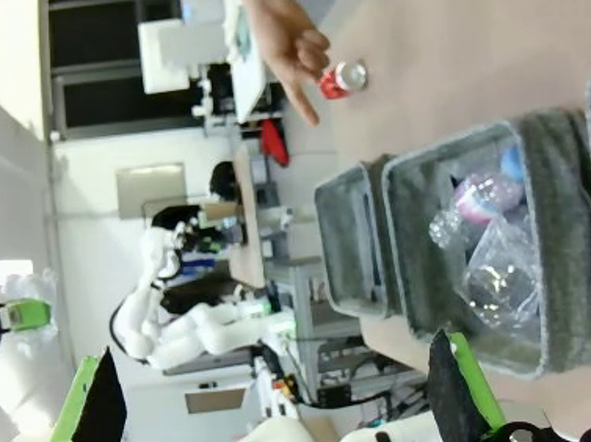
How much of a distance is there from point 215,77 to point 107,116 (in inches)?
46.93

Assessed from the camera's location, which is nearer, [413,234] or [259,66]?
[413,234]

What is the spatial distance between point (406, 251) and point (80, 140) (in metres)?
5.458

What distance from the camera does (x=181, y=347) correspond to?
2528mm

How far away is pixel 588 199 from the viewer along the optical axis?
435mm

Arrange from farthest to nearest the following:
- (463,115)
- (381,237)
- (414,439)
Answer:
(414,439) → (381,237) → (463,115)

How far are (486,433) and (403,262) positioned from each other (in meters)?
0.595

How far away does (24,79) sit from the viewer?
5086mm

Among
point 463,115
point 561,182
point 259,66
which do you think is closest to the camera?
point 561,182

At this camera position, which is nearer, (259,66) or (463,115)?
(463,115)

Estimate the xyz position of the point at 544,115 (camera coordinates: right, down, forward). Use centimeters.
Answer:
(21.4, -8.9, 45.6)

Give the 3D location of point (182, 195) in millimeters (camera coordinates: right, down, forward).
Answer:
(-1149, -263, 5802)

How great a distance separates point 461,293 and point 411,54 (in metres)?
0.328

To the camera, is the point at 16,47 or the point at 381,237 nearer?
the point at 381,237

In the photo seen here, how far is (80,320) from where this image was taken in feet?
18.289

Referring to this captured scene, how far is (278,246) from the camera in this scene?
109.53 inches

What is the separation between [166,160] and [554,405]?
553.0cm

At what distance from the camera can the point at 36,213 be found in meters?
5.160

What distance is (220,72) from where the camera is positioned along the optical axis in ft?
18.226

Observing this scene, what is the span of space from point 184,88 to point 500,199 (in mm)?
5550

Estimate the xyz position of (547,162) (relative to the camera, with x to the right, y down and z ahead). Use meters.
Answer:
(0.203, -0.046, 0.431)

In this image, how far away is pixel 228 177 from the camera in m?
2.796

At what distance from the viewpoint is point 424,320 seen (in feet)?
2.268
